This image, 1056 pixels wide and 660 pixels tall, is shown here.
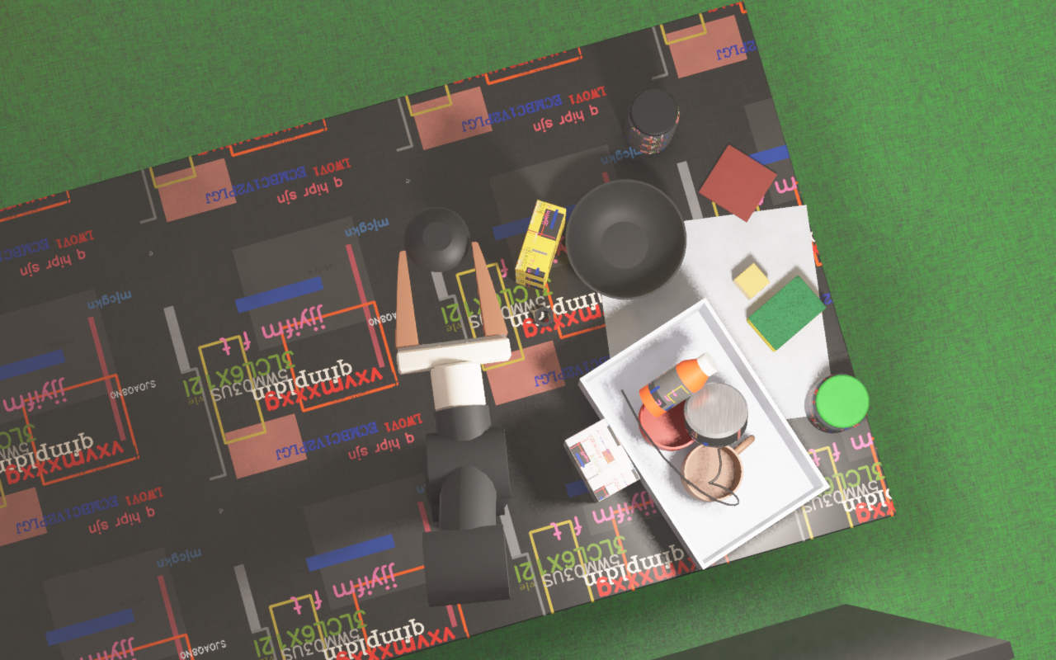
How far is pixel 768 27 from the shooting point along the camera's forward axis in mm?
4150

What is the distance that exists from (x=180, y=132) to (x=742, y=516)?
4.834 ft

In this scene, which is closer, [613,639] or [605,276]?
[605,276]

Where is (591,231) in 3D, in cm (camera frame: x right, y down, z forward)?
(8.9, -13.7, 318.8)

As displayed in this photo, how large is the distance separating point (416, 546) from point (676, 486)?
367 mm

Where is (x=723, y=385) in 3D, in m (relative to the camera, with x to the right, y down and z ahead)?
(0.262, 0.074, 3.069)

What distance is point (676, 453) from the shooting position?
124.71 inches

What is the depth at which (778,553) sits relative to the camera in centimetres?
406.8

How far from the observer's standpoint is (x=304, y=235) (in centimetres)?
319.9

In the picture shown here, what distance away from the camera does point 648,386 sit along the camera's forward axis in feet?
10.052

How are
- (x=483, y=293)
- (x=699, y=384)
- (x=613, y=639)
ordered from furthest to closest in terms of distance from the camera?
(x=613, y=639) > (x=699, y=384) > (x=483, y=293)

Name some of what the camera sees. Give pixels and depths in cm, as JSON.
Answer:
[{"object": "sponge", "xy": [785, 313], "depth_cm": 315.0}, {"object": "nut", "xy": [539, 312], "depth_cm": 317.5}]

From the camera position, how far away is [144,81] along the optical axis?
4.143 meters

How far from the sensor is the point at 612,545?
3161mm

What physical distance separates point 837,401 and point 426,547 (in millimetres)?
673

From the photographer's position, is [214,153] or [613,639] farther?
[613,639]

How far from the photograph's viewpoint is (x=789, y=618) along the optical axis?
4.058 m

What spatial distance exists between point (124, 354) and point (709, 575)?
1307mm
